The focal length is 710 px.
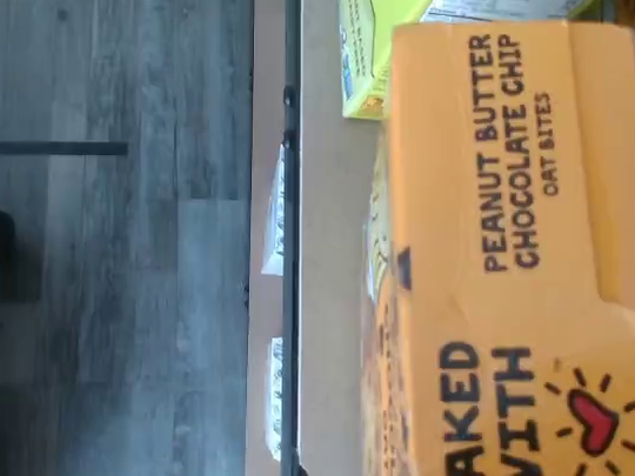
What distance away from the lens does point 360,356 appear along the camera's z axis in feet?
0.903

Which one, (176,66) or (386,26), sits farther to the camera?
(176,66)

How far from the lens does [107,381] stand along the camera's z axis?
93.7 cm

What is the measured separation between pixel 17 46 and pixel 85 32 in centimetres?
9.3

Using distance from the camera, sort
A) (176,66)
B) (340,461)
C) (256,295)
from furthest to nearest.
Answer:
1. (176,66)
2. (256,295)
3. (340,461)

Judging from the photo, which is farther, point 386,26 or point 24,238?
point 24,238

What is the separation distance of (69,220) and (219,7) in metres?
0.374

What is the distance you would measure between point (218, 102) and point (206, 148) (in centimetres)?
7.0

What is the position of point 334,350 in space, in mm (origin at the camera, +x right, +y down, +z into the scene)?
(7, 44, 275)

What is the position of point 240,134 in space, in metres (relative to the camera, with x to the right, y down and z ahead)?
(-0.110, -0.148, 1.019)

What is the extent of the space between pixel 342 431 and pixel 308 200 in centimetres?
9.1

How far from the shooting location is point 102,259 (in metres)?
0.966

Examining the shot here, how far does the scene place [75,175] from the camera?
3.226 feet

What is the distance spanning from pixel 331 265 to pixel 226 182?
74.0 cm

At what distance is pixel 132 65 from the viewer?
1020 millimetres

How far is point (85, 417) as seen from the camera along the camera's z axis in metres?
0.927

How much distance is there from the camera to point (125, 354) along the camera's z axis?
0.945 metres

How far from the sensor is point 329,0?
0.300m

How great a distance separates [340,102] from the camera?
0.966ft

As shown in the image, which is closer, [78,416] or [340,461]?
[340,461]

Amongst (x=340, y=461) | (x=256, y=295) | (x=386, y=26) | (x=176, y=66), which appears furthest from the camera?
(x=176, y=66)

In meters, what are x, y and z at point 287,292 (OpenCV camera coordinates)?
(-0.013, 0.024, 0.311)

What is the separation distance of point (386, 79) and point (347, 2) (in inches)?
1.71
